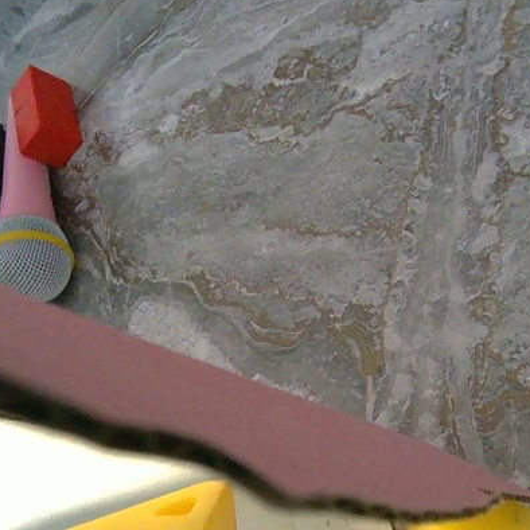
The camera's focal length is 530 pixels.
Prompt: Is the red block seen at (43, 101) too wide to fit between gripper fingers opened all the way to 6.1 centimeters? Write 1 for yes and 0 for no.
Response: 0

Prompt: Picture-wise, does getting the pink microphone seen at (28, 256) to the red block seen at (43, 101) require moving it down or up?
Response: Up.

